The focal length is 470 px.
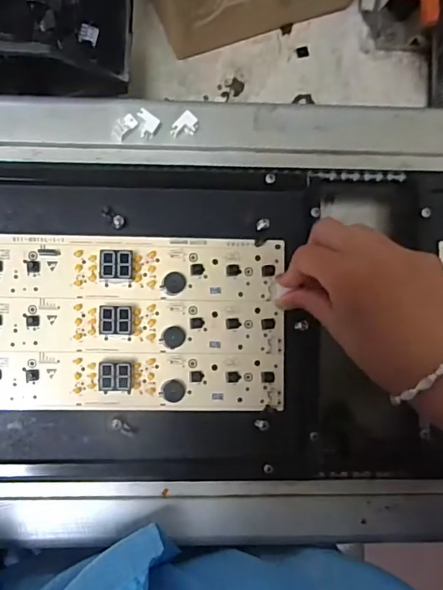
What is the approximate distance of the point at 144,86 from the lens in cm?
50.0

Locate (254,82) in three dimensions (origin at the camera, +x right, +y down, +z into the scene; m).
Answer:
(0.021, -0.204, 0.529)

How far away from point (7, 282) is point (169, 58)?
299mm

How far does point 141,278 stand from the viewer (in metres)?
0.362

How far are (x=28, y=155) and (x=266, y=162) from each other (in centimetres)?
18.0

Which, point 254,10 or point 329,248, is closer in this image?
point 329,248

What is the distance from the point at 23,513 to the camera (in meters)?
0.308

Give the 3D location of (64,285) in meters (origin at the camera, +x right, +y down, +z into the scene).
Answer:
(-0.121, -0.006, 0.346)

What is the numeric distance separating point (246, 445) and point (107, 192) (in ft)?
0.719

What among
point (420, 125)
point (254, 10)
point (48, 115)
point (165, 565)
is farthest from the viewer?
point (254, 10)

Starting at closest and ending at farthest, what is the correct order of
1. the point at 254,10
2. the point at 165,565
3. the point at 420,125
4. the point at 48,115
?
the point at 165,565
the point at 48,115
the point at 420,125
the point at 254,10

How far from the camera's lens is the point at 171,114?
37.4cm

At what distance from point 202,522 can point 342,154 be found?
30.0cm

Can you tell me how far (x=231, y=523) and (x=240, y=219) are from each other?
23.1 cm

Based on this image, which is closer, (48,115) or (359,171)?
(48,115)

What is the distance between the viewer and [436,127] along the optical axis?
1.394 feet

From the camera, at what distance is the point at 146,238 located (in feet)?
1.214

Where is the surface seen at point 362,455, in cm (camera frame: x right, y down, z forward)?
(11.9, 14.9, 44.3)

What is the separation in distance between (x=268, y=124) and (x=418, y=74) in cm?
26.0

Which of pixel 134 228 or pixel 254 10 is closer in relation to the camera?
pixel 134 228

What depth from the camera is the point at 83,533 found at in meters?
0.314

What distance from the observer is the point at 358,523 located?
367mm

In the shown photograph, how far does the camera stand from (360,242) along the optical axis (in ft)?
1.079
